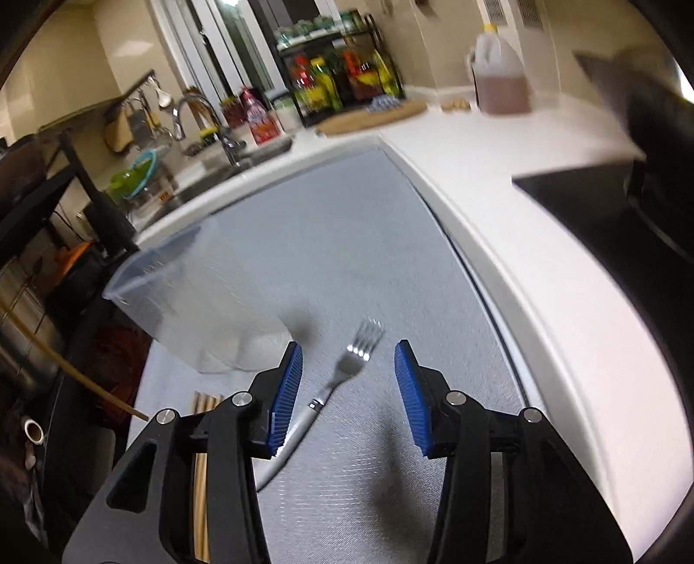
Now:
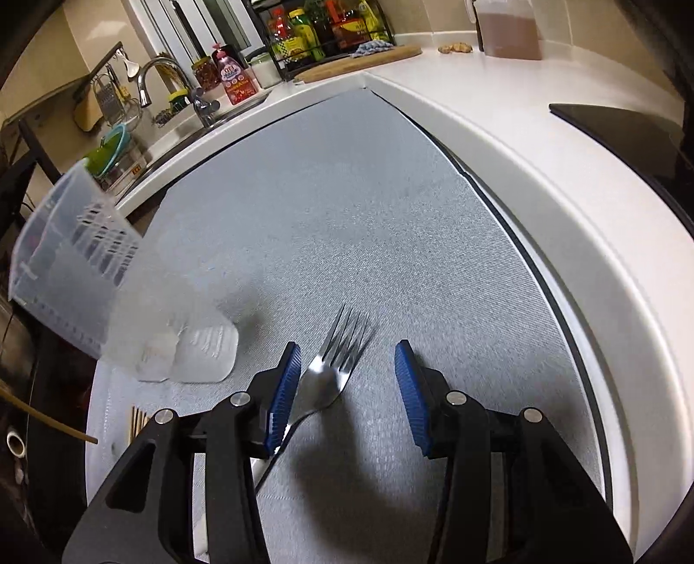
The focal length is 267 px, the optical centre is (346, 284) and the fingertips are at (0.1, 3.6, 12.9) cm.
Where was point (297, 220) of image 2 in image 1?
[327, 261]
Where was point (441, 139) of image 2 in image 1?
[433, 207]
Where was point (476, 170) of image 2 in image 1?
[454, 235]
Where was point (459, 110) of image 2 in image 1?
[446, 188]
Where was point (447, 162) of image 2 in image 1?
[436, 225]
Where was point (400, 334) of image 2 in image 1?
[401, 338]
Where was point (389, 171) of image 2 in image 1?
[395, 229]
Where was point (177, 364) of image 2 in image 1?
[239, 358]
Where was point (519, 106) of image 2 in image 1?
[498, 171]
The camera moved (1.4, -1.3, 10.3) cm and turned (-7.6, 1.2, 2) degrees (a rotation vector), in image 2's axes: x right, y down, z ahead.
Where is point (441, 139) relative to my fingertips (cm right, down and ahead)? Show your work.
In image 1: (433, 207)
Lens distortion: too large to triangulate
Depth ~ 21.4 cm
Right of the camera ~ 9.0 cm
Down from the camera ~ -13.7 cm
From the fingertips = (right, down, depth) - fingertips = (9.0, -13.7, 21.4) - (0.1, 3.6, 12.9) = (8.9, -17.3, 8.5) cm
Would the fingertips close on that exact spot? no
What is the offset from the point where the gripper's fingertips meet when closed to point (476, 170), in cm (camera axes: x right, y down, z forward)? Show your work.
In image 1: (454, 235)
Lens distortion: too large to triangulate
Depth ~ 17.3 cm
Right of the camera ~ 9.9 cm
Down from the camera ~ -8.7 cm
From the fingertips = (right, down, depth) - fingertips = (9.9, -8.7, 17.3) - (0.1, 3.6, 12.9) = (9.8, -12.3, 4.4) cm
Would the fingertips close on that exact spot? no
